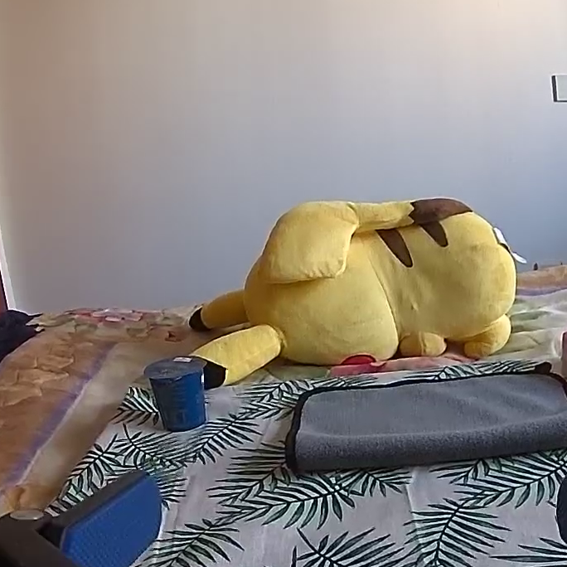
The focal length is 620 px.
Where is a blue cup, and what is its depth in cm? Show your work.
Pixel: (175, 378)
Edge pixels: (173, 358), (182, 430)
Apparent size = √((182 - 173)² + (430 - 358)²) = 73 px
Physical size ≈ 7.7 cm
Depth = focal length · physical size / apparent size = 620 · 7.7 / 73 = 65.4 cm
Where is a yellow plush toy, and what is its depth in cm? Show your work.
Pixel: (400, 277)
Edge pixels: (342, 202), (359, 354)
Apparent size = √((359 - 342)² + (354 - 202)²) = 153 px
Physical size ≈ 21.3 cm
Depth = focal length · physical size / apparent size = 620 · 21.3 / 153 = 86.3 cm
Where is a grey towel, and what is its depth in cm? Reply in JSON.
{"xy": [409, 423], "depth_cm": 59.3}
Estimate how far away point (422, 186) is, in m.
1.813
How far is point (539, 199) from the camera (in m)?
1.829
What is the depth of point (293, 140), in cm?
175.9
